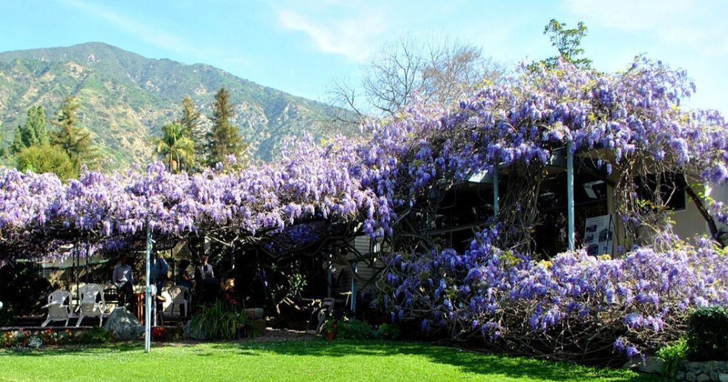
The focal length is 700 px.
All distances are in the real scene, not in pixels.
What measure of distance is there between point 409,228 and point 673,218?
4711 mm

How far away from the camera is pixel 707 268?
9.16 meters

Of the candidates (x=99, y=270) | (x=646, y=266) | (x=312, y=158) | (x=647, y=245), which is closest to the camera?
(x=646, y=266)

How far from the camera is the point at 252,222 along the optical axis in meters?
12.3

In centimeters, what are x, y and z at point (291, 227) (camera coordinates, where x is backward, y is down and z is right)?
(-1462, 75, -151)

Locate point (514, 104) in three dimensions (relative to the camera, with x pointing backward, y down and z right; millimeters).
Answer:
(-12039, -1483, 2586)

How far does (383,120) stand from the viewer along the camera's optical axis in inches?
566

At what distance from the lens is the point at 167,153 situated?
39.3m

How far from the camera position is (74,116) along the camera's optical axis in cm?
4797

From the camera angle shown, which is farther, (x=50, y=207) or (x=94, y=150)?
(x=94, y=150)

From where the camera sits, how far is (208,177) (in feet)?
43.7

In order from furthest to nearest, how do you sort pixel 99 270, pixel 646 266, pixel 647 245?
pixel 99 270 > pixel 647 245 > pixel 646 266

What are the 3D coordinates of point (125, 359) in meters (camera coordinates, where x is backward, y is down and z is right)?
(-9.98, 2.40, -3.40)

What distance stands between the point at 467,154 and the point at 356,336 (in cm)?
372

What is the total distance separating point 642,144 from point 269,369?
6.77 meters

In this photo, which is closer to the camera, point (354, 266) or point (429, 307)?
point (429, 307)

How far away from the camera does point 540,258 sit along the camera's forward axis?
12945 mm

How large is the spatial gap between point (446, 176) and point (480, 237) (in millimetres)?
1586

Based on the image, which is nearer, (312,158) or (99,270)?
(312,158)

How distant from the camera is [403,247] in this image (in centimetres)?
1340

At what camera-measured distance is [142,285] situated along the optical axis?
18484 millimetres

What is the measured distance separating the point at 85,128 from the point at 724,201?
7616 cm

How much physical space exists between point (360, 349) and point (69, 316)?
660cm
